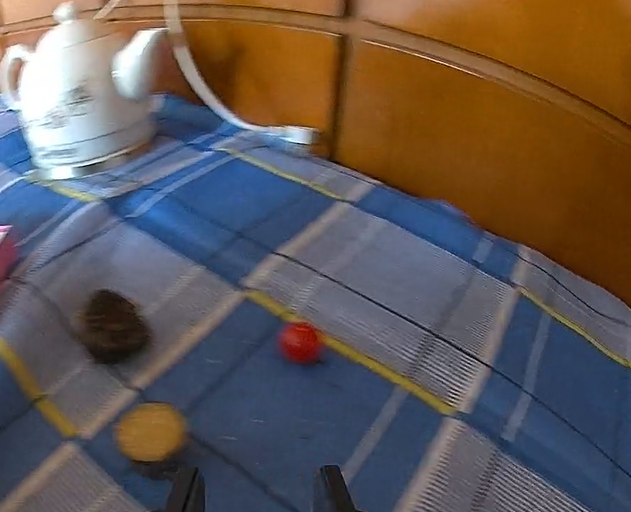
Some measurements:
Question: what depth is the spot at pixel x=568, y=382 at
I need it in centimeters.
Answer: 28.6 centimeters

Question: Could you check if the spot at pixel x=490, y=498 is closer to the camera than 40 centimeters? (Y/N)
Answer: Y

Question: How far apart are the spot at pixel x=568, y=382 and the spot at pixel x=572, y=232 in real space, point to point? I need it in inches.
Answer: 6.9 inches

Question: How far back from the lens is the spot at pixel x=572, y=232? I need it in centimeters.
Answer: 39.4 centimeters

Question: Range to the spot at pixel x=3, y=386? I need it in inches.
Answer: 8.2 inches

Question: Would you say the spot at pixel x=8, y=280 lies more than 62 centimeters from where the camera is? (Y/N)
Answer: N

